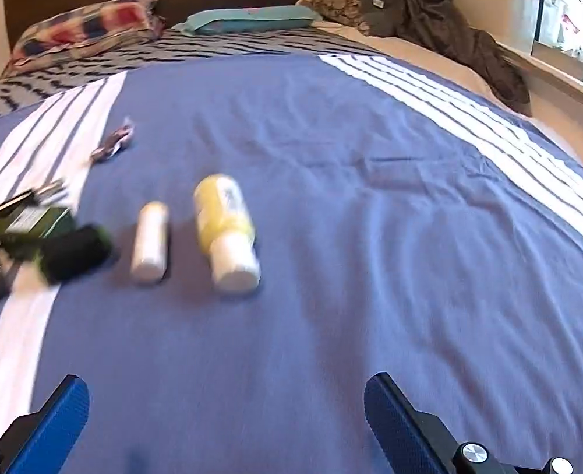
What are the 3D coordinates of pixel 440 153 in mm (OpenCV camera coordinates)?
(175, -99, 385)

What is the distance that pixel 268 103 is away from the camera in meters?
0.477

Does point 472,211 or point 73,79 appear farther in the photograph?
point 73,79

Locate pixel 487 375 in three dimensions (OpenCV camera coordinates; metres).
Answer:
(0.109, 0.068, 0.162)

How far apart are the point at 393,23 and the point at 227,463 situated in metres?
1.541

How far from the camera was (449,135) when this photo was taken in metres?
0.437

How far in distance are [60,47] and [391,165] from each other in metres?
1.430

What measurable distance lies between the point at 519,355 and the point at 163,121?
17.20 inches

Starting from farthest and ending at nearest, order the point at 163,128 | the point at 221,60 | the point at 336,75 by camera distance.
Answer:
the point at 221,60, the point at 336,75, the point at 163,128

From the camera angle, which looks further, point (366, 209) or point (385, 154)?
point (385, 154)

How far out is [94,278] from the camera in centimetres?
19.7

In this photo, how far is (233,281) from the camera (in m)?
0.182

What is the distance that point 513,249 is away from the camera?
0.249 m

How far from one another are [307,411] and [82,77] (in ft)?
3.370

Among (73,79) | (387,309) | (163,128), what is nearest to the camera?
(387,309)

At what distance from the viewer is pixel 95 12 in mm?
1101

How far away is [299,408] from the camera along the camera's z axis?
14.0 centimetres

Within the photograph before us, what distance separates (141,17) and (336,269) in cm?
141.1

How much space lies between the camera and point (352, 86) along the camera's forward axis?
1.959 ft

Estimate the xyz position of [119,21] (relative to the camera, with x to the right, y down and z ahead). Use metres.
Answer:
(-0.620, -0.885, 1.118)

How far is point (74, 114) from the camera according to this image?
1.627 feet

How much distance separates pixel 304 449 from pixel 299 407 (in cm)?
1.9

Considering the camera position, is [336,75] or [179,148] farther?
[336,75]
